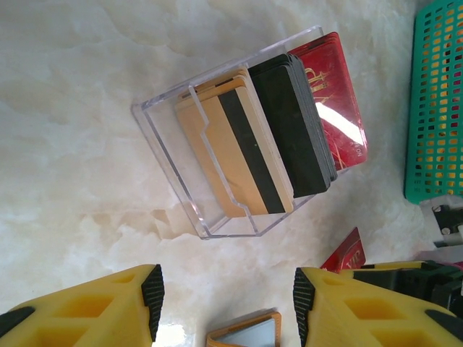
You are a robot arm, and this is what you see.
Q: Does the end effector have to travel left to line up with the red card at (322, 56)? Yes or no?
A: No
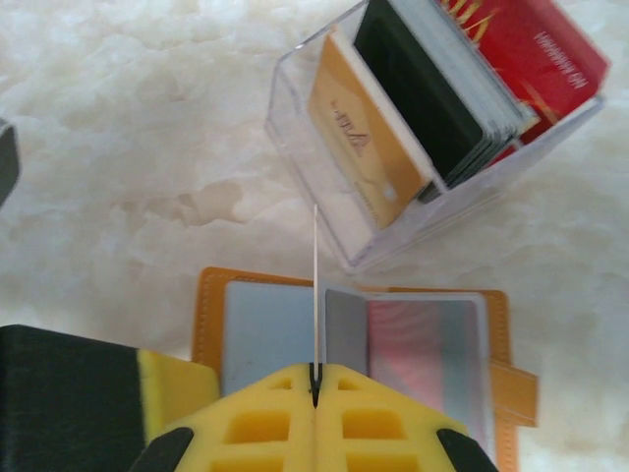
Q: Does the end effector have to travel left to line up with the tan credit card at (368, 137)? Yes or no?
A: No
